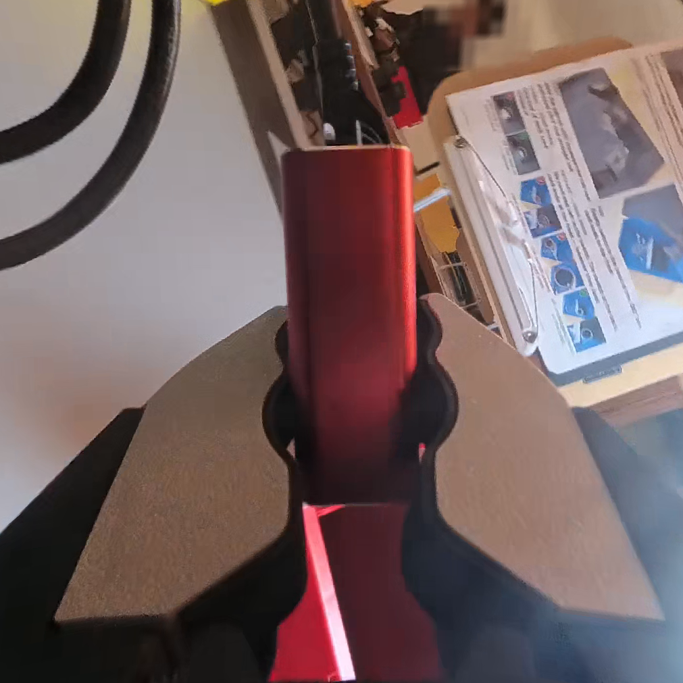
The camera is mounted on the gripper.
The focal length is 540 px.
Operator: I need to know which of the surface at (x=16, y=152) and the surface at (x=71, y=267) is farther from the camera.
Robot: surface at (x=71, y=267)
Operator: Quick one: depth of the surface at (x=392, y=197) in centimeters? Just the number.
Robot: 9.3
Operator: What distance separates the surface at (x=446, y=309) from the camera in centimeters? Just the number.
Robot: 12.1
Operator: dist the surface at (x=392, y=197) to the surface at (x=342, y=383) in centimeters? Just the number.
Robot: 3.3
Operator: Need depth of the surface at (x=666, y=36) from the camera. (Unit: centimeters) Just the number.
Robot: 413.0
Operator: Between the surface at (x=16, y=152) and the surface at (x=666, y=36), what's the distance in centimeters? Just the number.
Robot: 531.1
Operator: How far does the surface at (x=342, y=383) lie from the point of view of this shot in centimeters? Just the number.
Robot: 9.7
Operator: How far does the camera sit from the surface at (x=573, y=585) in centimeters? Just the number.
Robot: 6.4
